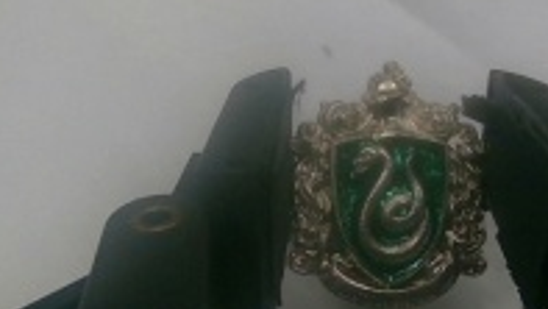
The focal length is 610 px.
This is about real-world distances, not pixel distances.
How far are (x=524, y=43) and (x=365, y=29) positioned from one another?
0.040m

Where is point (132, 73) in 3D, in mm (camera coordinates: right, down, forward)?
(-34, -20, 150)

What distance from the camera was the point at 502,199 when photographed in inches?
3.30

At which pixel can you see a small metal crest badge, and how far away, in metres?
(388,204), 0.084 metres

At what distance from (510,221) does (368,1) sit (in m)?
0.088

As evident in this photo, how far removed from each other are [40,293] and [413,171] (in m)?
0.082

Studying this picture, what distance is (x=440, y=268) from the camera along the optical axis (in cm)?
8.6

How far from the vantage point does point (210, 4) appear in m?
0.158

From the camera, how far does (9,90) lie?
15.1 cm

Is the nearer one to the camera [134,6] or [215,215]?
[215,215]

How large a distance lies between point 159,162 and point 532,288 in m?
0.087

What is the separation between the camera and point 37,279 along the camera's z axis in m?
0.129

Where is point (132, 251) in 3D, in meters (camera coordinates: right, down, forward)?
(-0.015, 0.010, 0.067)

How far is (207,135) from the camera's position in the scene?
0.140m

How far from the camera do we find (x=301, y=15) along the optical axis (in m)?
0.154

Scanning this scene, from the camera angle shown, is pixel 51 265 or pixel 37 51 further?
pixel 37 51

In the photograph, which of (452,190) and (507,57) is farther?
(507,57)

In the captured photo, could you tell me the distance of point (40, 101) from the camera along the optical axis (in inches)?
5.86
